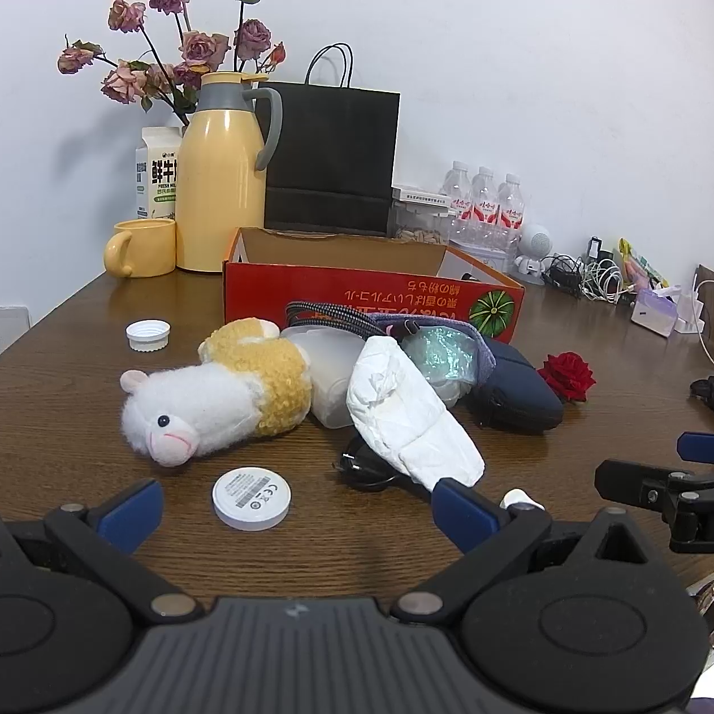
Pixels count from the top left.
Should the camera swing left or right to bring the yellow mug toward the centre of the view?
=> left
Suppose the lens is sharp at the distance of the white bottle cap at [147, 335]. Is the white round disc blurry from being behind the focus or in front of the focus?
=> in front of the focus
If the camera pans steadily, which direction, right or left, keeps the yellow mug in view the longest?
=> left
